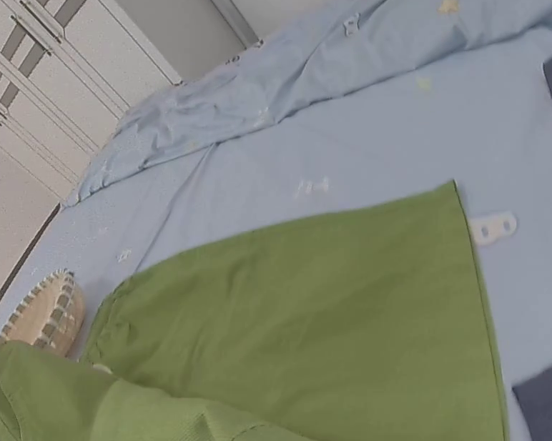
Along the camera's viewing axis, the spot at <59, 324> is 20.1in out.
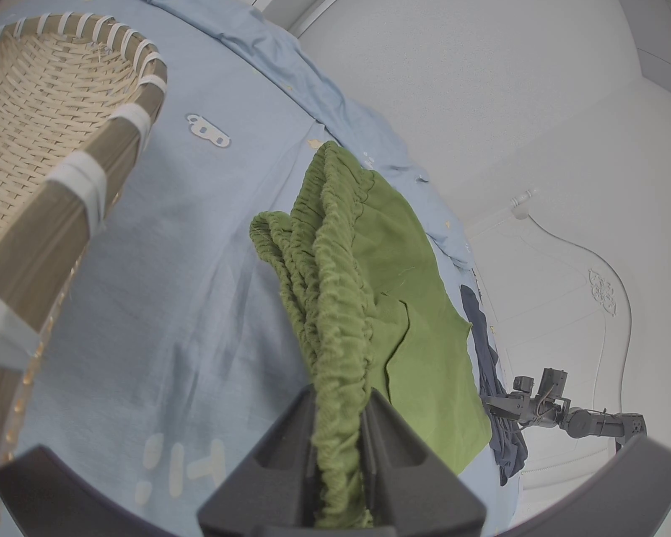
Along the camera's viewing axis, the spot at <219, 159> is 6.5in out.
